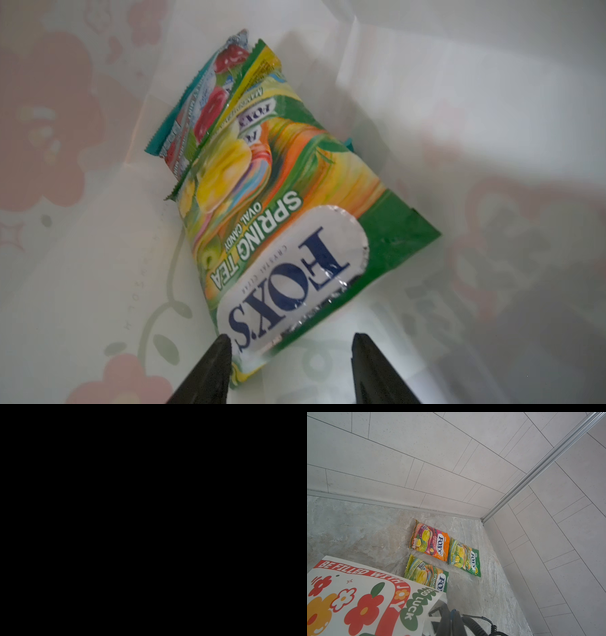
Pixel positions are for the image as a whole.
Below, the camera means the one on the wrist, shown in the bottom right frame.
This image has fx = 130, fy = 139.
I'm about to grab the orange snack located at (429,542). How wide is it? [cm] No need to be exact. About 12 cm.
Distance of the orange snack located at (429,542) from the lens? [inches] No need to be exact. I'd estimate 21 in.
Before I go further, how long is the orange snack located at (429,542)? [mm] I'd guess 163 mm.
